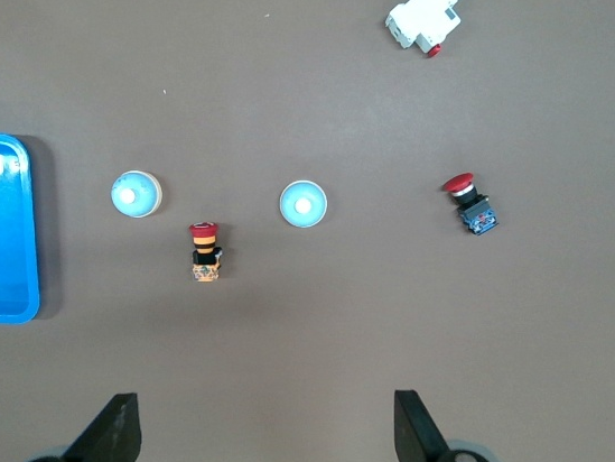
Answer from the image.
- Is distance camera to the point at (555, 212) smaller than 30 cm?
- No
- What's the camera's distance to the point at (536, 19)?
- 56.3 cm
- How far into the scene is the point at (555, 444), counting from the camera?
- 64.9 cm
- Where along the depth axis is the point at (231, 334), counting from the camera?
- 62.7 cm
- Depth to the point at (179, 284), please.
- 61.7 cm
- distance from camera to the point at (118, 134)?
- 58.6 cm
